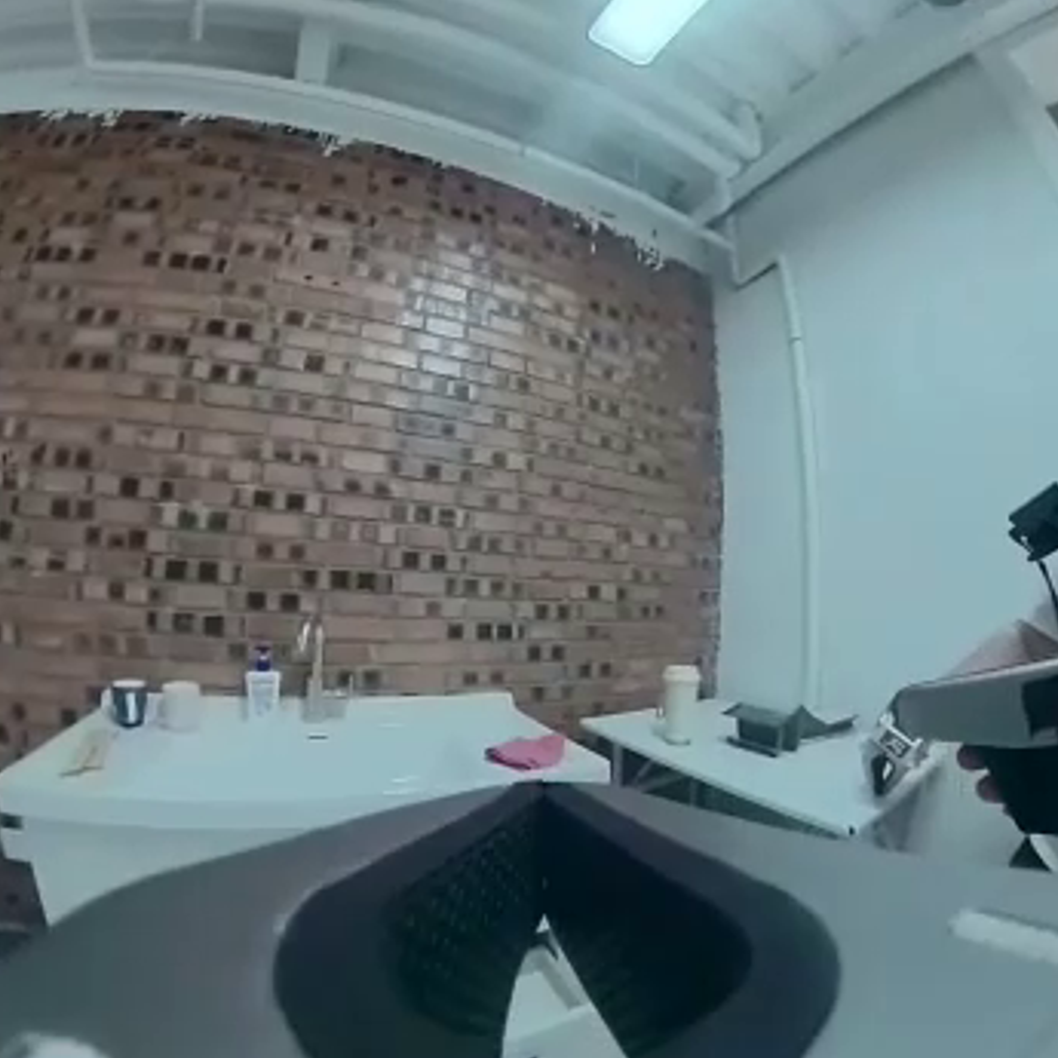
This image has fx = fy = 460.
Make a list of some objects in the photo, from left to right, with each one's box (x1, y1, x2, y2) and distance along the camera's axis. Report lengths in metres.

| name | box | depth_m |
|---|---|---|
| dark blue mug | [101, 681, 150, 730] | 0.753 |
| white cup | [159, 681, 202, 733] | 0.821 |
| silver faucet | [297, 613, 350, 724] | 0.992 |
| pink cloth | [485, 733, 567, 770] | 0.889 |
| white cup | [656, 665, 702, 745] | 1.096 |

